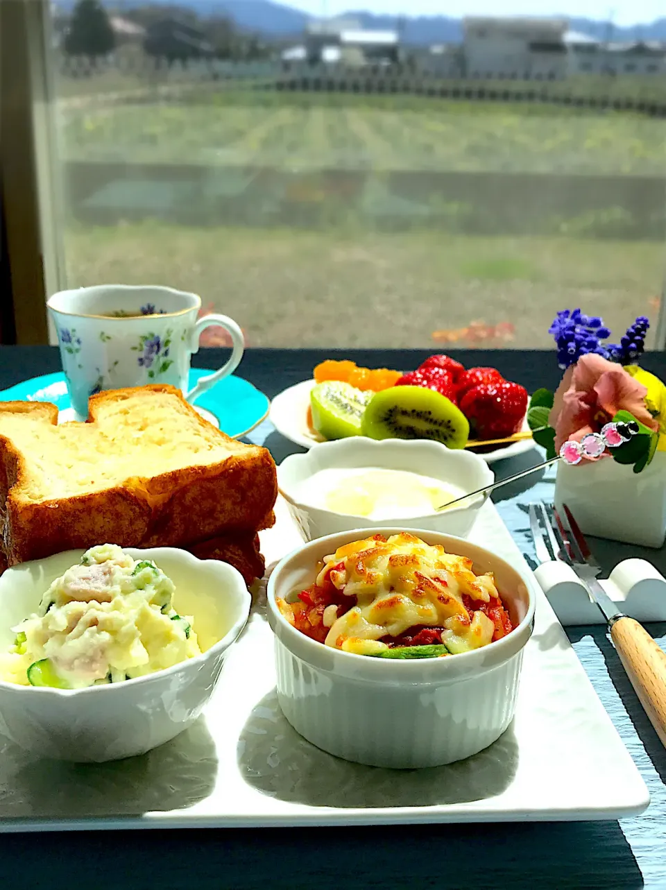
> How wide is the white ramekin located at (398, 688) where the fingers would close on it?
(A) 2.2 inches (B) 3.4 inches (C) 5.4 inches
B
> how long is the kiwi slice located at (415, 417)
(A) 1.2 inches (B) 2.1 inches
B
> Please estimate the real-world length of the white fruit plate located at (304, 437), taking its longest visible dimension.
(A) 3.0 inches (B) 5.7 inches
B
